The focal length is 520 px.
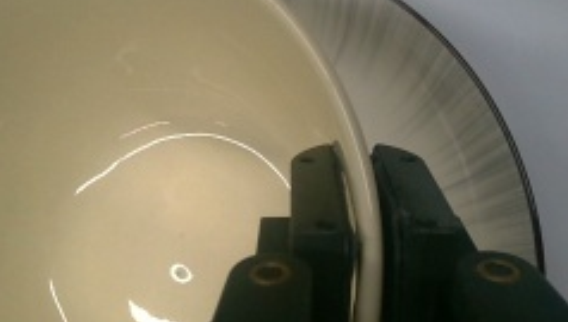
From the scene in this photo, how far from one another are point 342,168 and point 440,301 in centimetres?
2.7

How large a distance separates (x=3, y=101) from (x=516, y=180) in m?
0.142

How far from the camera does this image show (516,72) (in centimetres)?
15.1

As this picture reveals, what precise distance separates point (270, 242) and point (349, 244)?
0.044ft

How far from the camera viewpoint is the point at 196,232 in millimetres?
172

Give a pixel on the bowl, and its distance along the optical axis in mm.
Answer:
[77,189], 176 mm

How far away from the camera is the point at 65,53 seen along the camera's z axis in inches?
5.83

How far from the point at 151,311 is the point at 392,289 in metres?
0.116

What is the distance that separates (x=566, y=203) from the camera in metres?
0.141

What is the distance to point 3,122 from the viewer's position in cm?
16.0

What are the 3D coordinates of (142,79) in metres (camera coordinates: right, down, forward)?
(-0.043, -0.025, 0.158)

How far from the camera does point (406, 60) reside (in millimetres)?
131

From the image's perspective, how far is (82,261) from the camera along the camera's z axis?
0.583ft

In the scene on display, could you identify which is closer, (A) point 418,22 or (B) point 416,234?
(B) point 416,234

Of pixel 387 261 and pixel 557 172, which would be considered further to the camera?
pixel 557 172

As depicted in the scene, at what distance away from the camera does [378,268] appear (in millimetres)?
79

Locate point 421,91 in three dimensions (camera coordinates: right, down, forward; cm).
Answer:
(3.5, -1.8, 13.0)

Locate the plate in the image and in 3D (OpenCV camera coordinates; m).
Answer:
(426, 106), at (0.036, -0.014, 0.130)

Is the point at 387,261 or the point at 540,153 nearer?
the point at 387,261
